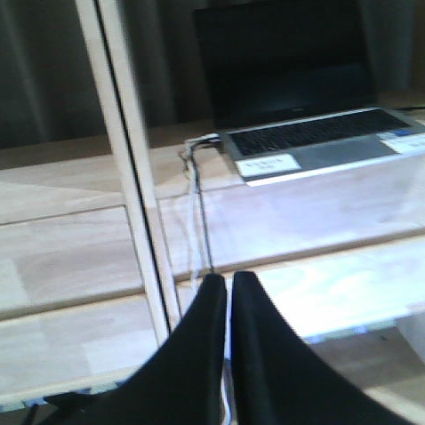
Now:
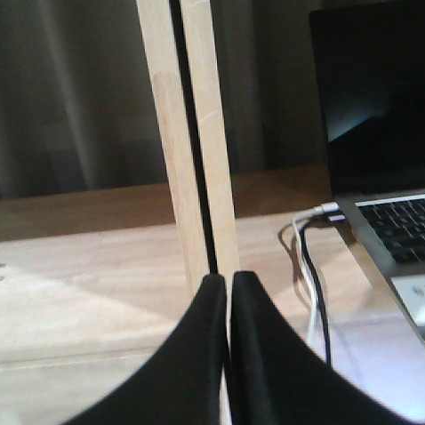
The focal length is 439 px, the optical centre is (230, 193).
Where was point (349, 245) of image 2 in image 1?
[220, 154]
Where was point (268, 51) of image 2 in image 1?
[172, 39]
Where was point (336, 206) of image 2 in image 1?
[215, 135]
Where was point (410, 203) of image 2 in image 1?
[259, 130]
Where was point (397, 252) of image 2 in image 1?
[244, 151]
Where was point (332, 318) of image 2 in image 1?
[204, 186]
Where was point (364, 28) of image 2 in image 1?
[228, 20]
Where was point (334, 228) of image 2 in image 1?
[213, 148]
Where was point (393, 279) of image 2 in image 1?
[236, 161]
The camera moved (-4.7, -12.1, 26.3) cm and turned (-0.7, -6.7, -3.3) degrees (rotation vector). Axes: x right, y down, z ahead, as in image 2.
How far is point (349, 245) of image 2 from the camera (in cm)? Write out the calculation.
In image 1: (220, 154)
Lens distortion: small
Without the rotation = (220, 154) rotated by (0.7, 6.7, 3.3) degrees = (274, 149)
Shift in y = 149 - 245 = -96 px
Pixels from centre = 149 - 193 = -44 px
Depth = (focal length · move down - pixels from centre · move ahead) / shift = (439 · (-12.1) - (-44) · 26.3) / (-96) = (-5311.9 - (-1157.2)) / (-96) = -4154.7 / (-96) = 43.3 cm
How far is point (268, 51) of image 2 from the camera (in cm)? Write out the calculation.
In image 1: (172, 39)
Lens distortion: small
Without the rotation = (172, 39) rotated by (0.7, 6.7, 3.3) degrees = (233, 33)
Shift in x = 233 - 268 = -35 px
Pixels from centre = 233 - 230 = 3 px
Depth = (focal length · move right - pixels from centre · move ahead) / shift = (439 · (-4.7) - 3 · 26.3) / (-35) = (-2063.3 - 78.9) / (-35) = -2142.2 / (-35) = 61.2 cm
